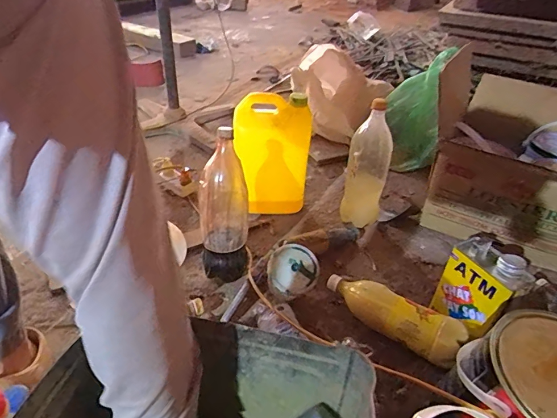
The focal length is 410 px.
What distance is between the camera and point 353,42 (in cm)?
246.2

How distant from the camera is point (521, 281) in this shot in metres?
0.655

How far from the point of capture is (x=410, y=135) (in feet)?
4.407

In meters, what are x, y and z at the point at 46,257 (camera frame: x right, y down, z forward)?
(-0.120, 0.025, 0.213)

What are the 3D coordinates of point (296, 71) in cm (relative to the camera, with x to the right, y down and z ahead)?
(5.7, -43.7, 130.8)

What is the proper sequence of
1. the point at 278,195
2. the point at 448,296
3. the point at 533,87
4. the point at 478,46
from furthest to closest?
1. the point at 478,46
2. the point at 533,87
3. the point at 278,195
4. the point at 448,296

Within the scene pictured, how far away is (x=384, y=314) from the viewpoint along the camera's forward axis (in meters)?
0.730

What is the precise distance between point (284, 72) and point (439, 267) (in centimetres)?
132.7

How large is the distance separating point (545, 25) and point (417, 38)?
82.8cm

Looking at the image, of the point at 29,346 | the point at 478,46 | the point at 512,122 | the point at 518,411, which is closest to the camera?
the point at 518,411

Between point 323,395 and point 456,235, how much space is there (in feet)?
2.415

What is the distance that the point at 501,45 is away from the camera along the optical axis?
1945 mm

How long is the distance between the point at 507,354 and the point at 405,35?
253.9 centimetres

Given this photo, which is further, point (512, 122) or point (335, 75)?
point (335, 75)

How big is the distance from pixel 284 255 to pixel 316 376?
36.3 centimetres

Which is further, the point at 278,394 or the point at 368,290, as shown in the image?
the point at 368,290

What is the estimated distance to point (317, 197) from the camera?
1.146 meters

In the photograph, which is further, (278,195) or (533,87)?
(533,87)

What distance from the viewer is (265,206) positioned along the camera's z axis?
3.416ft

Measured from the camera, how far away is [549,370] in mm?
494

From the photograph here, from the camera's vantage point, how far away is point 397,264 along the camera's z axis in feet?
3.063

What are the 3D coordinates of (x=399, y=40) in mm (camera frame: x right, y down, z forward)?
(764, -1067, 2602)

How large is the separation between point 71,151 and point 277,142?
75.5 cm
